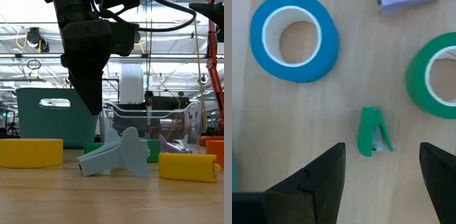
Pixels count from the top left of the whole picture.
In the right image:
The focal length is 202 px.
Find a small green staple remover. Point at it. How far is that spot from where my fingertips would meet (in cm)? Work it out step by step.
Where the fingertips would meet: pixel (381, 149), depth ≈ 11.0 cm
Small green staple remover: pixel (372, 132), depth ≈ 15.5 cm
Ahead = object depth - fingertip depth = 15.5 - 11.0 = 4.5 cm
Right of the fingertips ≈ -0.3 cm
Down from the fingertips ≈ -0.5 cm
Total distance = √(ahead² + right² + down²) = √(4.5² + (-0.3)² + (-0.5)²) = 4.5 cm
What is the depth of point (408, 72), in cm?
16.0
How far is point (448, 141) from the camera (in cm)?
17.0
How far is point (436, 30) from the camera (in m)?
0.16
